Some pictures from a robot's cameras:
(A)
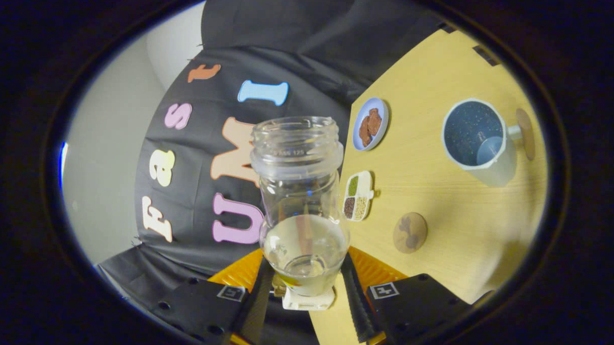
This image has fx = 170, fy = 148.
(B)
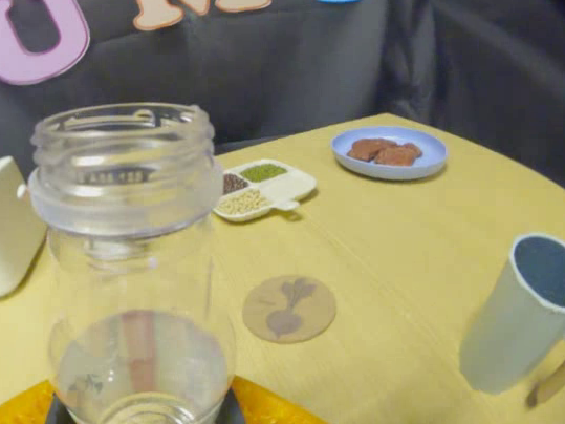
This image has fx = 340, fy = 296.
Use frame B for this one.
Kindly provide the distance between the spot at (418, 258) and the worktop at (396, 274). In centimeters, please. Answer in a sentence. The straight-line distance between the spot at (418, 258) and the worktop at (396, 274) is 4.2 centimeters.
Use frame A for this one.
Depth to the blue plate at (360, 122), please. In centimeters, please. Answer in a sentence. Relative to the camera, the blue plate at (360, 122) sits at a depth of 60.2 centimeters.
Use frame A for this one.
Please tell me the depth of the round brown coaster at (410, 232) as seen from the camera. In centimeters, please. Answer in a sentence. The round brown coaster at (410, 232) appears at a camera distance of 25.8 centimeters.
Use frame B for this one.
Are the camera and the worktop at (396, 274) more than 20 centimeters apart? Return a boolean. True
